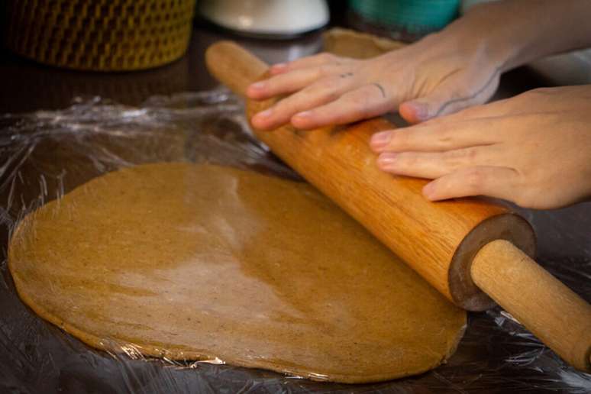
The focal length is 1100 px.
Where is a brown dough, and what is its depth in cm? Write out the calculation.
Location: (229, 276)
Opposite edges: (15, 233), (464, 324)
Span in the image = √((464 - 15)² + (324 - 233)²) = 458 px
Actual span ≈ 28.0 cm
Depth = focal length × actual span / span in the image = 1100 × 28.0 / 458 = 67.2 cm
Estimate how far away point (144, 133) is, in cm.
82.9
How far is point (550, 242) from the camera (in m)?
0.756
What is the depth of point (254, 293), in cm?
66.4
